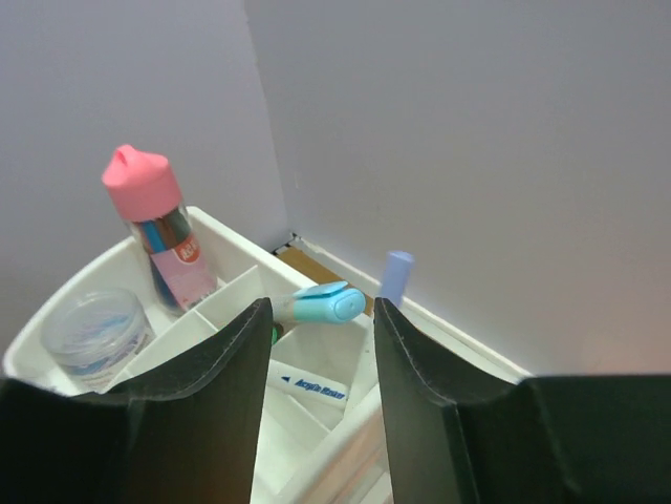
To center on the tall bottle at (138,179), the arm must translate left.
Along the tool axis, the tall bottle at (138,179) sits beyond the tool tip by 12cm.
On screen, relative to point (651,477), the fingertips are higher.
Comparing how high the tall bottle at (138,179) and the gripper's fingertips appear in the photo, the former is higher.
